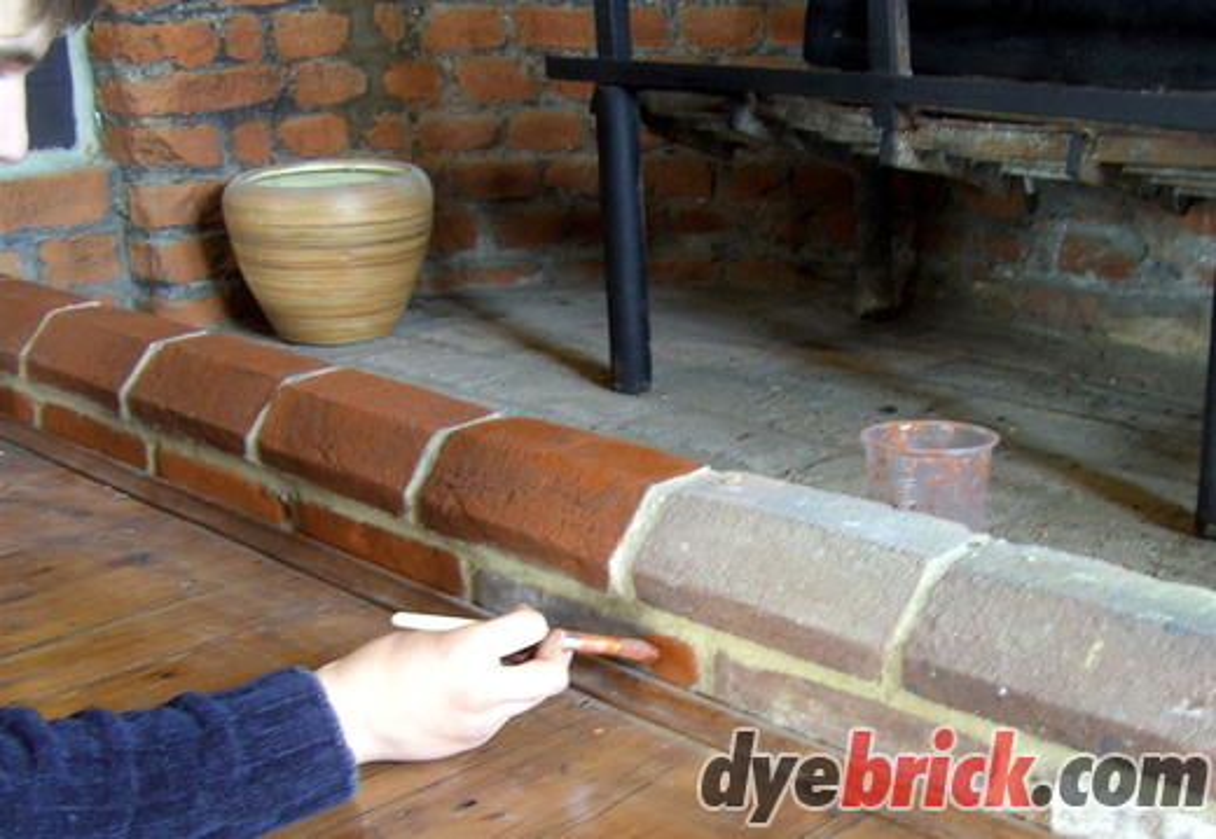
### Find the distance between the ceramic pot at (330, 244) and the camera. [metres]
Approximately 2.51m.

### Report the point-to-point distance between the plastic cup at (931, 468) and the red brick at (543, 491). [metres]
Estimated: 0.29m.

### What is the distance between the camera and the paint brush at (567, 636)? [metres]
Roughly 1.51m.

### Looking at this photo, what's the depth of the red brick at (543, 491)? [metres]
It's roughly 1.62m from the lens.

### how far between the ceramic pot at (330, 244) and the paint brush at (567, 636)
[metres]
Straight line: 1.08m.

### Tell me if the spot at (826, 398) is farther away than the plastic cup at (931, 468).
yes

